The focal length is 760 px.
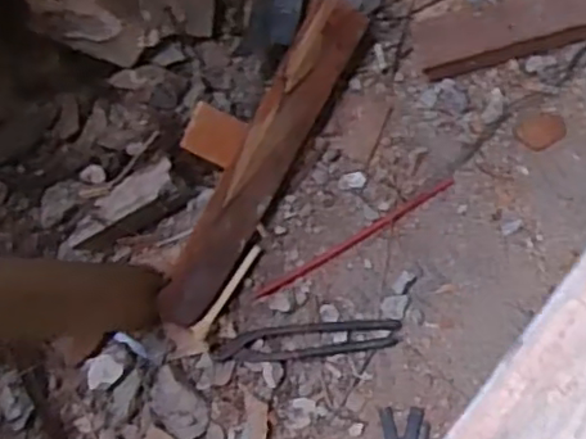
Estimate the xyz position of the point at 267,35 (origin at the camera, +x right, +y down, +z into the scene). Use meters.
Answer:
(-0.025, -0.204, 0.868)

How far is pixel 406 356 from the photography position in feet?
2.752

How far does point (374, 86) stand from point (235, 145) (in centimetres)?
17.2

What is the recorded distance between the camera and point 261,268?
35.05 inches

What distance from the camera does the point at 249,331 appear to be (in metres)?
0.887

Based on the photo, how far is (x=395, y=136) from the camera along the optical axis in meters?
0.862

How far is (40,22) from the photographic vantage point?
0.905m

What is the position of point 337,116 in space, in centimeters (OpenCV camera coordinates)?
(5.3, -11.8, 87.7)

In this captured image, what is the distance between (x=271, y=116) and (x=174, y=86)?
154 millimetres

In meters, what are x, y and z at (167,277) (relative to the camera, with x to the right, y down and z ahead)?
(-0.139, 0.067, 0.874)

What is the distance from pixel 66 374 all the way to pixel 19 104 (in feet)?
1.053

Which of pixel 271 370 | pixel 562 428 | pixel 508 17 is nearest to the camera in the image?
pixel 562 428

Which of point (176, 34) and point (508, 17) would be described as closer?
point (508, 17)

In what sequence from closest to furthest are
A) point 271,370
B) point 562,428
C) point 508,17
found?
point 562,428
point 508,17
point 271,370

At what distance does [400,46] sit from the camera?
86.1 cm

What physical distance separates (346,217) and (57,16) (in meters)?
0.393

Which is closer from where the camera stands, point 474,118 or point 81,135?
point 474,118

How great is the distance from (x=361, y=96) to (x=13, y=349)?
1.654 ft

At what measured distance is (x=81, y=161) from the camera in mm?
945

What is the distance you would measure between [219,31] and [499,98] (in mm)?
332

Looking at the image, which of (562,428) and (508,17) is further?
(508,17)

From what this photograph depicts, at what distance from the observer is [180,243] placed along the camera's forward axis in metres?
0.929

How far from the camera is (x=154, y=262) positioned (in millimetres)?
941
